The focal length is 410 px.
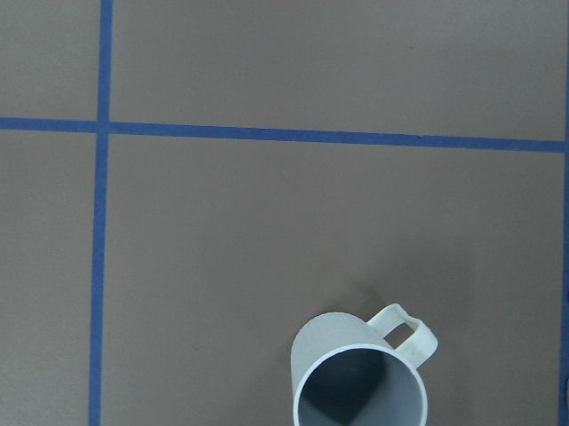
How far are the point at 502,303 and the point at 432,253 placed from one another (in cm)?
7.5

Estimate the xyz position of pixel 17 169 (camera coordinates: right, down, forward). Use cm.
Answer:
(-21.8, -3.7, 33.6)

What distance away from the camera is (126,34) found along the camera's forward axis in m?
0.340

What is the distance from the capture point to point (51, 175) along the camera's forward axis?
1.106 ft

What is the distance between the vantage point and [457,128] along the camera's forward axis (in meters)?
0.353

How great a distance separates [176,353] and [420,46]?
0.330m

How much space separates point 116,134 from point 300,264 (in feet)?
0.608

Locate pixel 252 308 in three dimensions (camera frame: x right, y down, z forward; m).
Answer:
(-0.027, 0.078, 0.345)

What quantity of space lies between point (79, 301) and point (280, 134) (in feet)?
0.705

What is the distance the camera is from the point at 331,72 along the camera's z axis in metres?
0.348

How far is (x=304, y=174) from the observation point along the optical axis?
347 millimetres

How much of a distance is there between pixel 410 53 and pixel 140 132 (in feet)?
0.775

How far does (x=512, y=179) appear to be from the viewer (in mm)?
355

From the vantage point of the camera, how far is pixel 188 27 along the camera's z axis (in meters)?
0.342

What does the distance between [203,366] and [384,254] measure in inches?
7.01

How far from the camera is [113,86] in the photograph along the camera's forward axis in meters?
0.339

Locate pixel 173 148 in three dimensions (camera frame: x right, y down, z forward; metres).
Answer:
(-0.092, -0.055, 0.342)

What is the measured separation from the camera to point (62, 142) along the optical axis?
337mm
